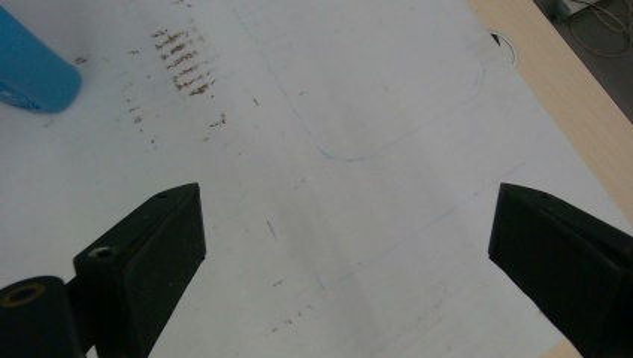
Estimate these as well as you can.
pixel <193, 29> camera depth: 28.5 centimetres
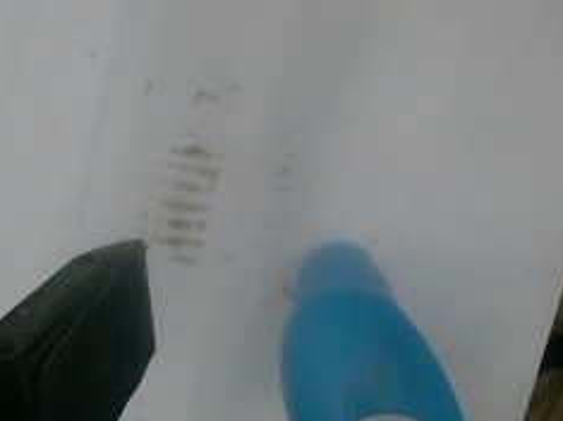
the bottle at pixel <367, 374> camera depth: 15.6 centimetres
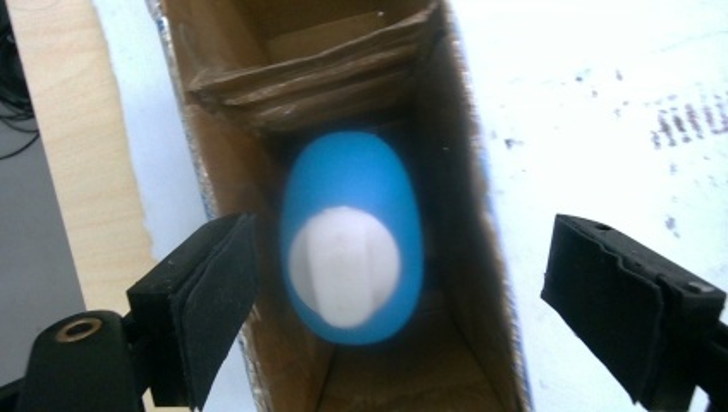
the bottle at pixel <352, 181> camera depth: 12.9 centimetres
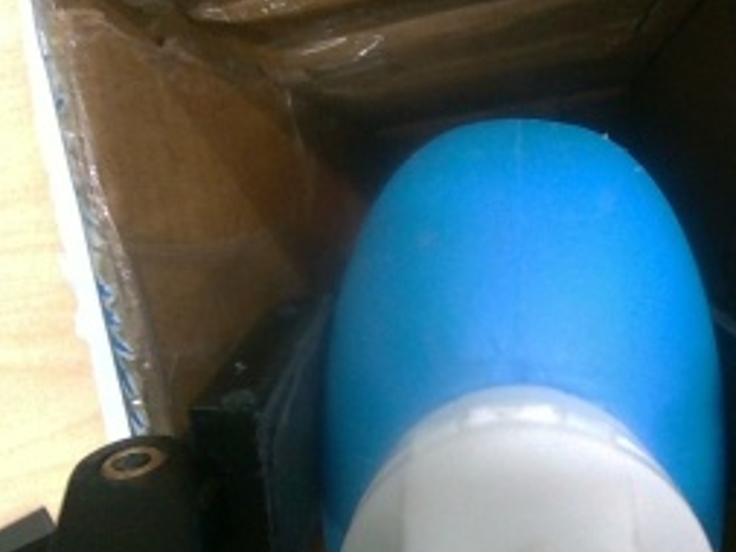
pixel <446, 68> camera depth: 16.1 centimetres
